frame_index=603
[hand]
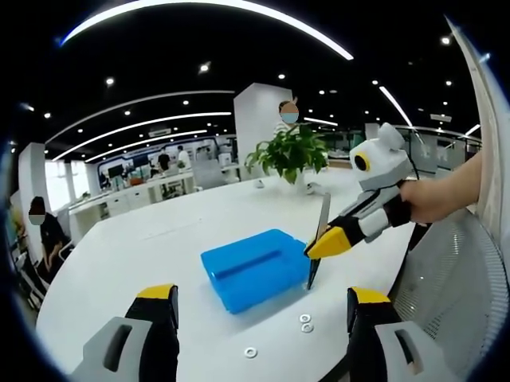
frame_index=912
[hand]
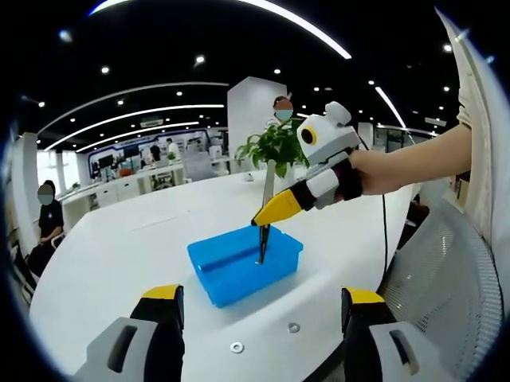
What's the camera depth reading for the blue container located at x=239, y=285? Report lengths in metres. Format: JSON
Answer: {"answer_m": 0.211}
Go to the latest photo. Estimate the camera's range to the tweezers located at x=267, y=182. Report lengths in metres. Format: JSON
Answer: {"answer_m": 0.191}
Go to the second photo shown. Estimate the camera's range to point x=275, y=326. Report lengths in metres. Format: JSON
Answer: {"answer_m": 0.178}
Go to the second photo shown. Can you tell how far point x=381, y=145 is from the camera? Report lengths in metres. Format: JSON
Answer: {"answer_m": 4.236}
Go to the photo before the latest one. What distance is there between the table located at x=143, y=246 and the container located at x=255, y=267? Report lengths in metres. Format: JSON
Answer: {"answer_m": 0.374}
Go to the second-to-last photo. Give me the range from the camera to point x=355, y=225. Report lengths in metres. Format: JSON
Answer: {"answer_m": 0.159}
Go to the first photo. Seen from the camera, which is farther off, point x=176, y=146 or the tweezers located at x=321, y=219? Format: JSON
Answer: {"answer": "point x=176, y=146"}
